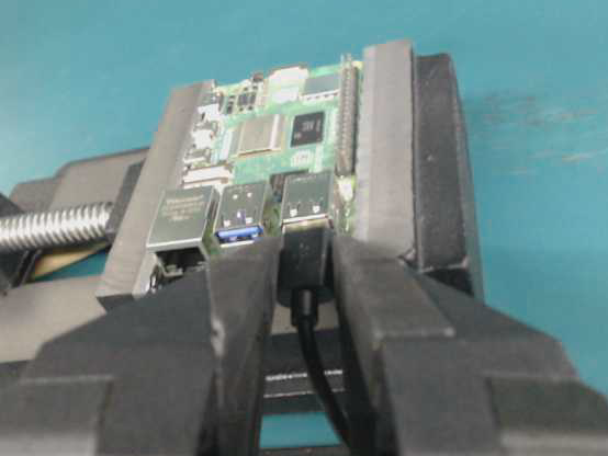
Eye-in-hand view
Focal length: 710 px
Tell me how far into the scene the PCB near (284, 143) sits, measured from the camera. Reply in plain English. The image puts the PCB near (284, 143) at a depth of 9.0 inches.
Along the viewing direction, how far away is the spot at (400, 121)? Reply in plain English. In this image, the depth of the spot at (400, 121) is roughly 8.6 inches.
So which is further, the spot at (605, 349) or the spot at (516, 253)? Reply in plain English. Comparing how far the spot at (605, 349) and the spot at (516, 253) are from the camera, the farther is the spot at (516, 253).
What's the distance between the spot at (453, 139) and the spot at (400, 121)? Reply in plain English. Straight-line distance, the spot at (453, 139) to the spot at (400, 121): 0.7 inches.
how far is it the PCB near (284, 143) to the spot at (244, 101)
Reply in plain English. The PCB near (284, 143) and the spot at (244, 101) are 1.2 inches apart.
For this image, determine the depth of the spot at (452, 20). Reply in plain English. The camera sees the spot at (452, 20) at a depth of 14.0 inches.
